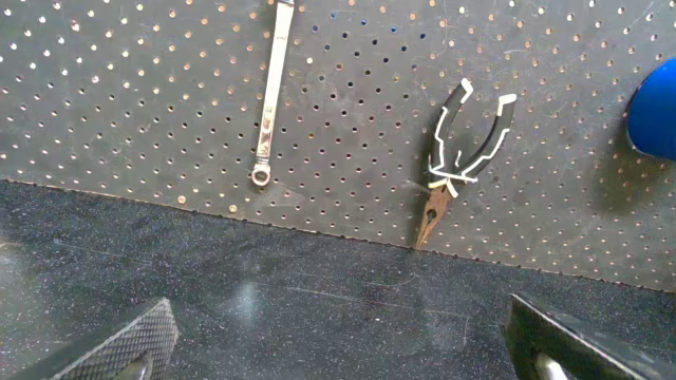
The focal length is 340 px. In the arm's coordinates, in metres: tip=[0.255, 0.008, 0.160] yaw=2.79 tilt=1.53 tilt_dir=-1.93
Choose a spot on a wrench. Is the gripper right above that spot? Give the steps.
Wrench: pixel (287, 17)
Where the gripper would land: below the image
Gap right in the image: about -0.063 m
Gap up in the image: about 0.233 m
Image right, in the arm's axes = (cos(yaw), sin(yaw)) = (cos(2.79), sin(2.79)) = (-0.939, 0.344)
Image up, in the arm's axes = (-sin(yaw), cos(yaw)) = (-0.344, -0.939)
Move = gap right * image right + gap up * image up = -0.063 * (-0.939, 0.344) + 0.233 * (-0.344, -0.939) = (-0.021, -0.240) m
Goal = tip + move = (0.255, 0.008) + (-0.021, -0.240) = (0.234, -0.232) m
Length of the move = sqrt((-0.021)^2 + (-0.240)^2) = 0.241 m
Lined up (within 0.02 m)? 0.241 >= 0.02, so no
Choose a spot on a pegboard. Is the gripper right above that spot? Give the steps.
Pegboard: pixel (132, 75)
Where the gripper would land: below the image
Gap right in the image: about -0.189 m
Gap up in the image: about 0.230 m
Image right, in the arm's axes = (cos(yaw), sin(yaw)) = (cos(2.79), sin(2.79)) = (-0.939, 0.344)
Image up, in the arm's axes = (-sin(yaw), cos(yaw)) = (-0.344, -0.939)
Move = gap right * image right + gap up * image up = -0.189 * (-0.939, 0.344) + 0.230 * (-0.344, -0.939) = (0.098, -0.281) m
Goal = tip + move = (0.255, 0.008) + (0.098, -0.281) = (0.353, -0.273) m
Length of the move = sqrt(0.098^2 + (-0.281)^2) = 0.298 m
Lined up (within 0.02 m)? 0.298 >= 0.02, so no
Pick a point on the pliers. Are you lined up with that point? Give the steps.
Pliers: pixel (454, 170)
Where the gripper would land: below the image
Gap right in the image: about 0.118 m
Gap up in the image: about 0.242 m
Image right, in the arm's axes = (cos(yaw), sin(yaw)) = (cos(2.79), sin(2.79)) = (-0.939, 0.344)
Image up, in the arm's axes = (-sin(yaw), cos(yaw)) = (-0.344, -0.939)
Move = gap right * image right + gap up * image up = 0.118 * (-0.939, 0.344) + 0.242 * (-0.344, -0.939) = (-0.194, -0.187) m
Goal = tip + move = (0.255, 0.008) + (-0.194, -0.187) = (0.061, -0.179) m
Length of the move = sqrt((-0.194)^2 + (-0.187)^2) = 0.269 m
Lined up (within 0.02 m)? 0.269 >= 0.02, so no
